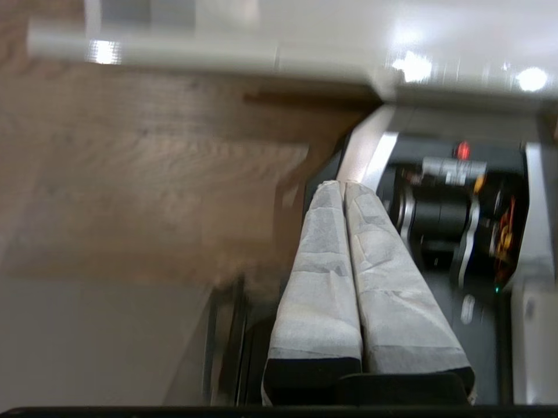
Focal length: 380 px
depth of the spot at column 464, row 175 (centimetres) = 72.0
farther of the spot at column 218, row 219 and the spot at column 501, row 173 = spot at column 218, row 219
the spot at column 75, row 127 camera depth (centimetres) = 95.1
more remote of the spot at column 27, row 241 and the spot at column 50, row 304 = spot at column 27, row 241
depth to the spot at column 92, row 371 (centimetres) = 66.5
